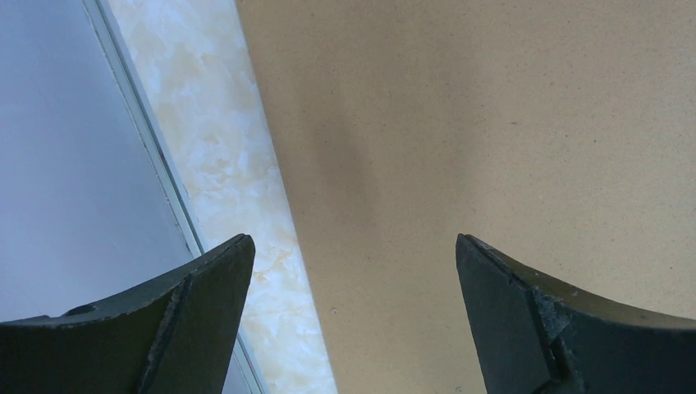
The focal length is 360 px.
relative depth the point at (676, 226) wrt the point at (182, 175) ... -0.056 metres.
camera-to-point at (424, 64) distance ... 0.209 metres.
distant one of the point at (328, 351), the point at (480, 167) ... The point at (328, 351).
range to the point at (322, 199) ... 0.245 metres.
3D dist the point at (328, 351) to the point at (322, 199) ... 0.126 metres.
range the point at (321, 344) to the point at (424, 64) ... 0.220 metres.
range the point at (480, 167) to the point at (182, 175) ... 0.211 metres.
